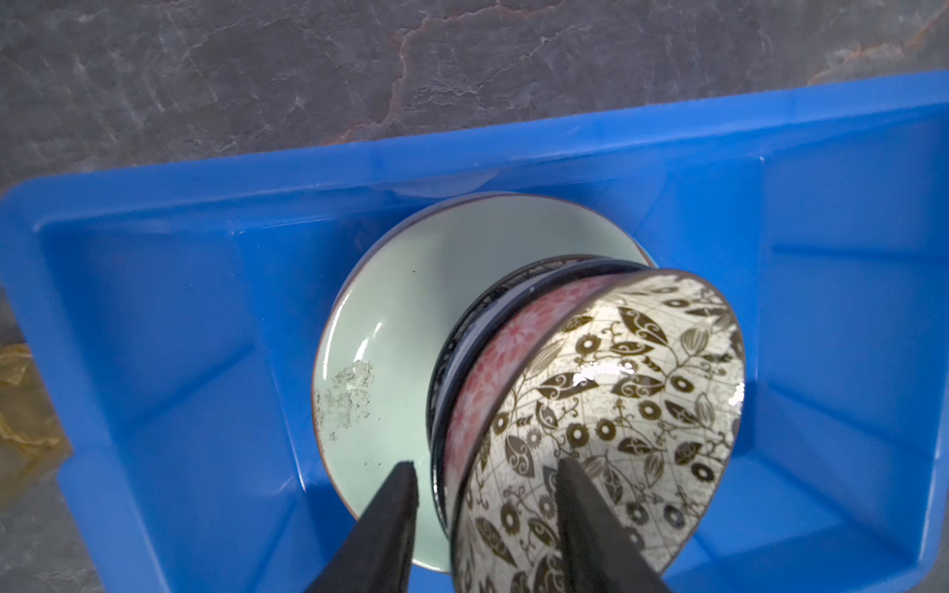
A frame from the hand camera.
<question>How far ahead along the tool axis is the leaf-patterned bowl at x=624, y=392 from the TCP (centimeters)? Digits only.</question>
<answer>5.4</answer>
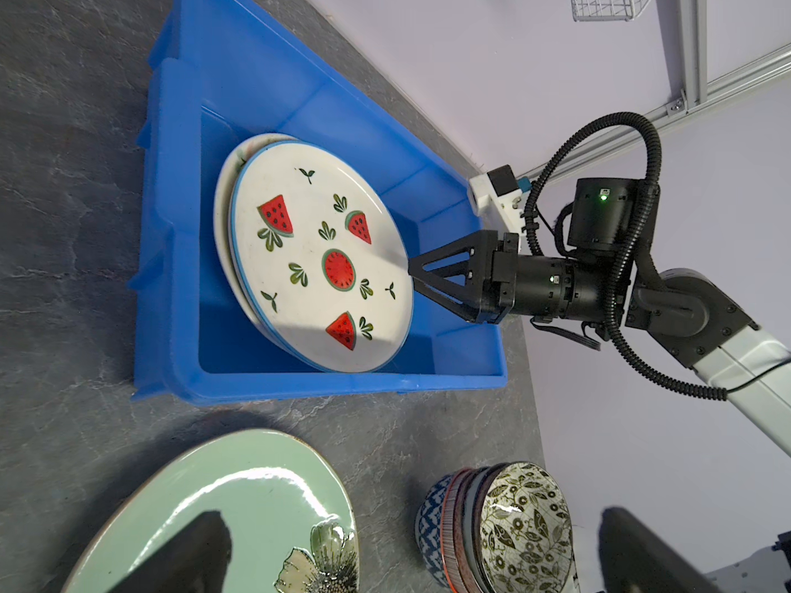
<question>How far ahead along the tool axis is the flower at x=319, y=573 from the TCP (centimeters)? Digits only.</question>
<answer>12.3</answer>
